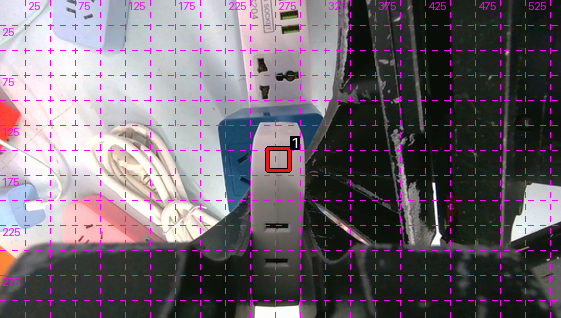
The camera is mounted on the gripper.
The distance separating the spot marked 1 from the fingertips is 2.4 in.
